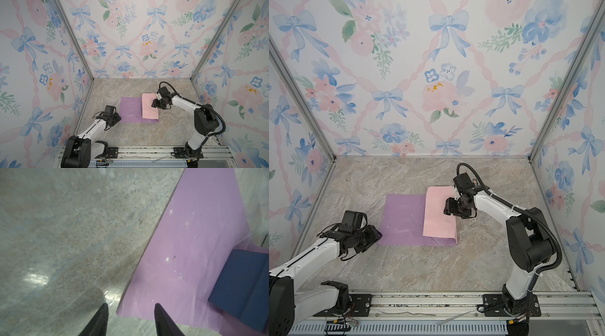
I need to move sideways to line up with the gift box at (239, 292), and the move is 0.207 m to the right.
The fingertips would draw level with the gift box at (239, 292) after a forward move of 0.065 m.
